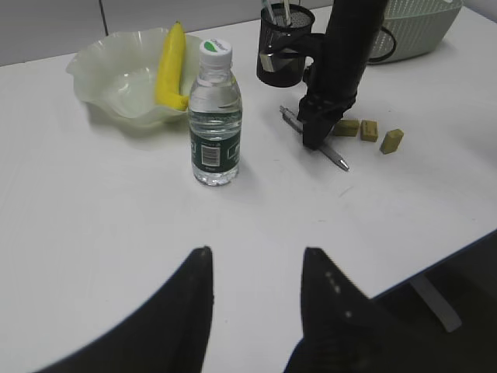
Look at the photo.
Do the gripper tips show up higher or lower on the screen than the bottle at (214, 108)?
Lower
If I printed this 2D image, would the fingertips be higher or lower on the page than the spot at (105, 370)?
Higher
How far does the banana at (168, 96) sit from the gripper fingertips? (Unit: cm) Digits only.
43
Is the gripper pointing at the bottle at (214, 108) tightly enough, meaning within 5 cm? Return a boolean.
True
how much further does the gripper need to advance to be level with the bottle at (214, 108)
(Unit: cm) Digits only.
28
